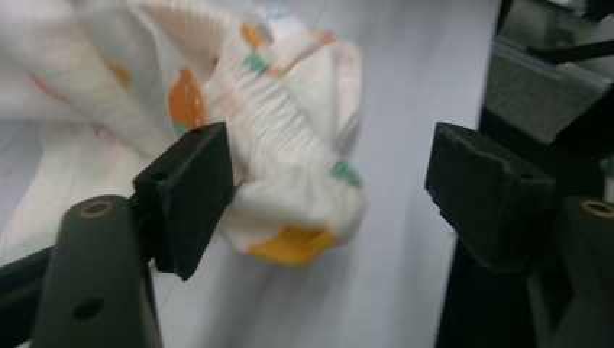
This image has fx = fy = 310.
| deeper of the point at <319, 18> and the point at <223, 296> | point at <319, 18> |
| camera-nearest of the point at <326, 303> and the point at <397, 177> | point at <326, 303> |
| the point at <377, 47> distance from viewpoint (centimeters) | 18.9 |
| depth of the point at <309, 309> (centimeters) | 12.7 |
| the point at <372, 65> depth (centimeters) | 18.2 |
